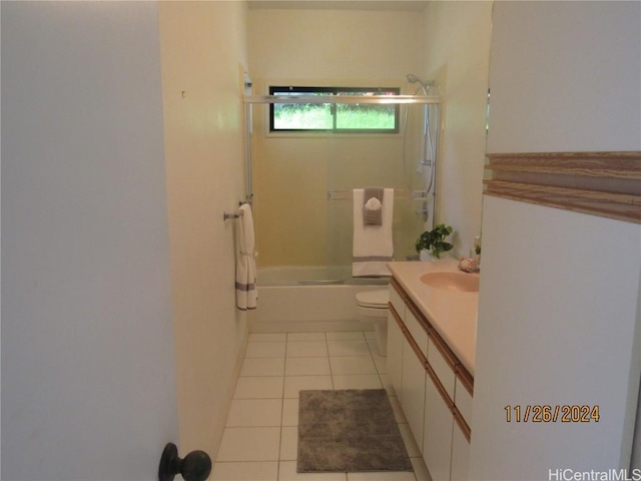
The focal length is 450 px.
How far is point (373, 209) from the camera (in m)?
3.611
